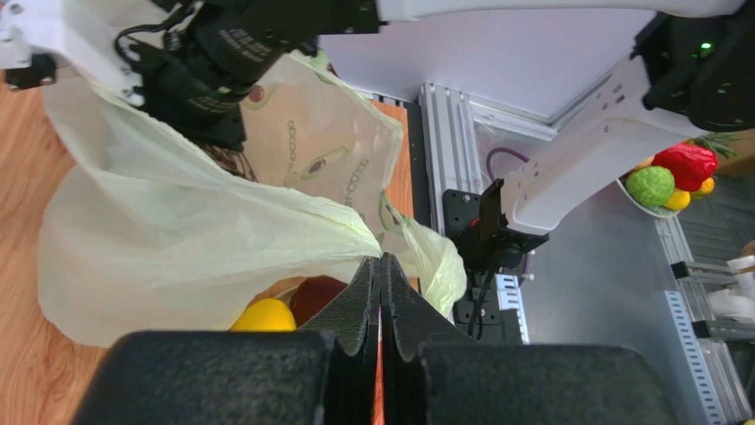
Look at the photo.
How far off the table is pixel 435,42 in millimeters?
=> 73
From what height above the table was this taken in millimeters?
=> 443
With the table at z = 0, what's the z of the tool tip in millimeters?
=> 310
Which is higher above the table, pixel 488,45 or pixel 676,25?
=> pixel 676,25
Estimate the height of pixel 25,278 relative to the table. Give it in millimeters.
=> 0
